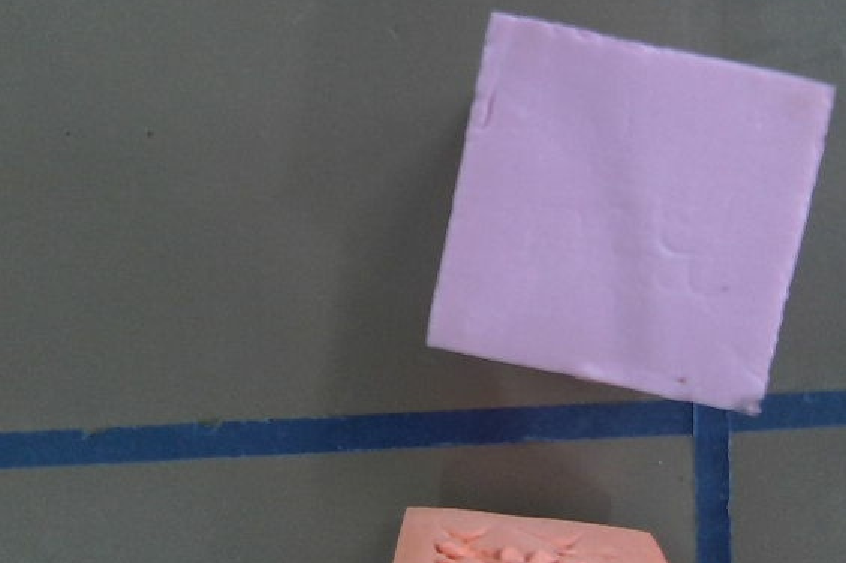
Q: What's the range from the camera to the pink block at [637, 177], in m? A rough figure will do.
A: about 0.12 meters
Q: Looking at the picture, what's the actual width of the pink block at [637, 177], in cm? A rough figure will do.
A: about 6 centimeters
